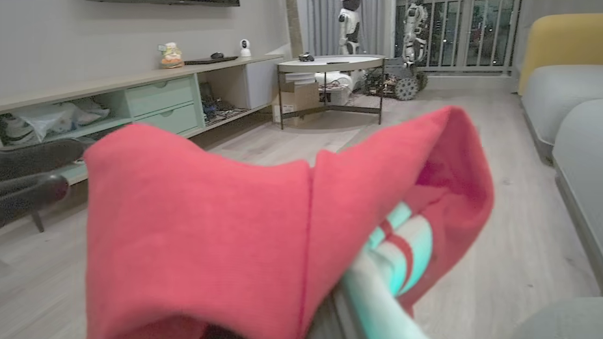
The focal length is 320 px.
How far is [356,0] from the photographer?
316.4 cm

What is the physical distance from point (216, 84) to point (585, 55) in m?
2.472

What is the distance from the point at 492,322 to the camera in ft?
2.611

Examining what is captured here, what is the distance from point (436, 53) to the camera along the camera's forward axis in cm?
353.9

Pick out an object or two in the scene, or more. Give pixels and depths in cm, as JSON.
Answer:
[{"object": "round table", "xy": [330, 65], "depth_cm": 213.5}, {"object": "low TV cabinet", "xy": [128, 106], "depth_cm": 151.4}]

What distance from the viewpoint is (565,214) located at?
1.192 m

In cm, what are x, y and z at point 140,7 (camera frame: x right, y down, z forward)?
(-93.8, -94.8, 180.1)

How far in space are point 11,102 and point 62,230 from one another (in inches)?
20.95

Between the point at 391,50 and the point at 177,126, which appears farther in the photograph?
the point at 391,50

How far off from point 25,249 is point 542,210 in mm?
1904

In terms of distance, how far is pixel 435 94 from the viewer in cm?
319.8

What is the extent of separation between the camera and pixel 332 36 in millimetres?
3488

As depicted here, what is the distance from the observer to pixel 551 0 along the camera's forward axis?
270.2 centimetres

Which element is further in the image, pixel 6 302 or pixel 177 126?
pixel 177 126

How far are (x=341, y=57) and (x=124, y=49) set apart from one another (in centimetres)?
150.1

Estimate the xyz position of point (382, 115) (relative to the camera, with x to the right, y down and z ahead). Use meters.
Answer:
(0.632, -0.423, 2.562)

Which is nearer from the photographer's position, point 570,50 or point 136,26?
point 136,26

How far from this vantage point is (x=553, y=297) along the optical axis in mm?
852
